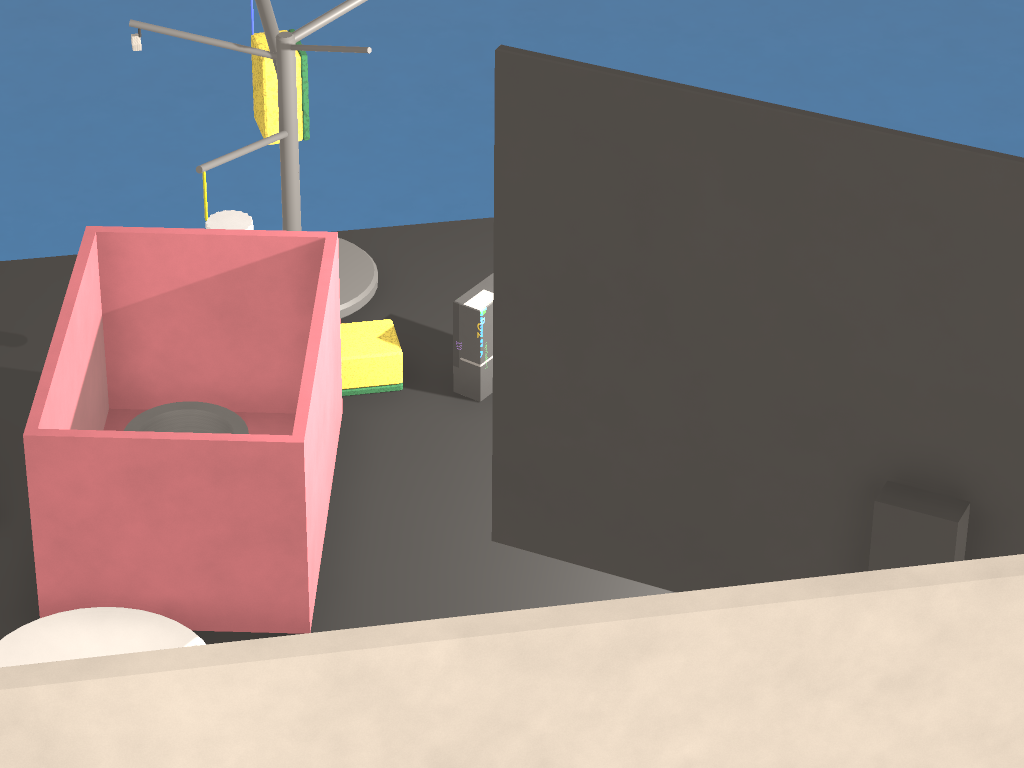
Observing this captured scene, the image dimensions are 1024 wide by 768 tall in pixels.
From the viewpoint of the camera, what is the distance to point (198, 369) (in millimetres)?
2497

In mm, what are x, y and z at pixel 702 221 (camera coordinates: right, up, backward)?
(119, 101, -1918)

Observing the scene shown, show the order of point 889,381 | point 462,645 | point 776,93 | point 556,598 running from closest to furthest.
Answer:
point 462,645
point 889,381
point 556,598
point 776,93

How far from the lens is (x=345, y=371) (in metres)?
2.53

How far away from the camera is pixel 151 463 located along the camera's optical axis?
2.20 m

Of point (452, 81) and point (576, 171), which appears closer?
point (576, 171)

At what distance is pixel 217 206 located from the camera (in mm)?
4419

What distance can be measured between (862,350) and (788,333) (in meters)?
0.05

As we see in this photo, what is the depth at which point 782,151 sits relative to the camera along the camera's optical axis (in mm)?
1868

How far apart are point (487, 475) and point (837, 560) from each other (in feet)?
1.65

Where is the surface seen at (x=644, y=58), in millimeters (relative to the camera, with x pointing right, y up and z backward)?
(208, 511, -4828)

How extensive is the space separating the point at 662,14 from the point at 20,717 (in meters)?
3.40

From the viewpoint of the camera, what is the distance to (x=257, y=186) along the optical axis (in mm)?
4470

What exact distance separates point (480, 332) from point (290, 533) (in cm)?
34.3

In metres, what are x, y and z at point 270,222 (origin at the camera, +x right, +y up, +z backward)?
(-0.344, 0.230, -4.382)

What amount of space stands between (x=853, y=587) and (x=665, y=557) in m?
0.31

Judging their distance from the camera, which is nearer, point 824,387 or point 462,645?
point 462,645

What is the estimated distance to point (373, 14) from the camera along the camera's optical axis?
4952 mm

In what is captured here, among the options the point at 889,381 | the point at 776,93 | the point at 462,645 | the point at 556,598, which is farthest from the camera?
the point at 776,93

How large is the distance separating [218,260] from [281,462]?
0.30 metres

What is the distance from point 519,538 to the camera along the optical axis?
2.11 meters

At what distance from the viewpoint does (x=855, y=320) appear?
190.6 cm

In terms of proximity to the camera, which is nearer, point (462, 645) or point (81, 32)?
point (462, 645)
